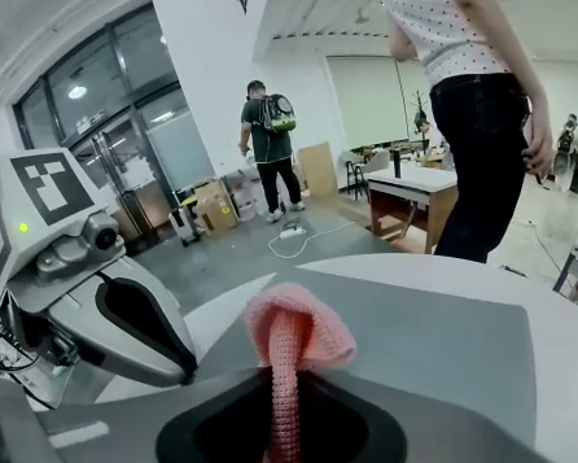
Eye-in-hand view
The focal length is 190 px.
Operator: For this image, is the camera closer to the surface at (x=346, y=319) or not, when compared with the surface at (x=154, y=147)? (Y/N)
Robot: Y
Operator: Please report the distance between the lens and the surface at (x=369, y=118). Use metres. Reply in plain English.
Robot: The picture puts the surface at (x=369, y=118) at a depth of 3.60 metres.
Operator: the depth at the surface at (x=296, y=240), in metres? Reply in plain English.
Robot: The surface at (x=296, y=240) sits 1.96 metres from the camera.
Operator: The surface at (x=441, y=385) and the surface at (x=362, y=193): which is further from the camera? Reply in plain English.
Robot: Comparing the surface at (x=441, y=385) with the surface at (x=362, y=193), the object at greater depth is the surface at (x=362, y=193).
